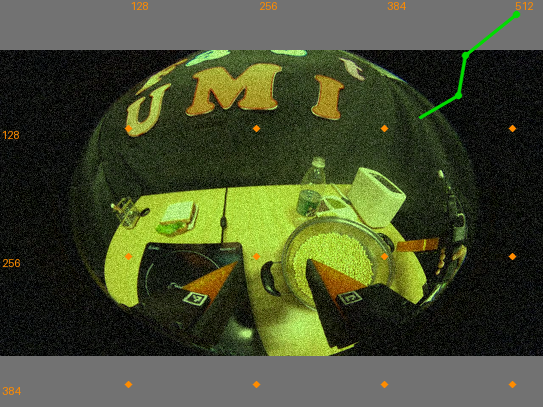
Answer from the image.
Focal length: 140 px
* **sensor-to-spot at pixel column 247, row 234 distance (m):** 0.36
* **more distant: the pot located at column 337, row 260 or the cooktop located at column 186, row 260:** pot
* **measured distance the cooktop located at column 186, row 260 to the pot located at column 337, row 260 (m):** 0.35
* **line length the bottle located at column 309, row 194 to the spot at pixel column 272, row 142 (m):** 0.31
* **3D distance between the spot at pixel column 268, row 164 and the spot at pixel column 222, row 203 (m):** 0.26
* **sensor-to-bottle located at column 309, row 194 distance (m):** 0.31
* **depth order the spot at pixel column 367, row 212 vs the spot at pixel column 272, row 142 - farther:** spot at pixel column 272, row 142
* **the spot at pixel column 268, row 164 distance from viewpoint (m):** 0.54
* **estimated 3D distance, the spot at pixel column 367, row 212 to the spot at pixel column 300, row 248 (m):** 0.28
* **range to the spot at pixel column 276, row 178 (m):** 0.60
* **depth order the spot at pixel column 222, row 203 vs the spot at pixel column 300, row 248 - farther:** spot at pixel column 222, row 203
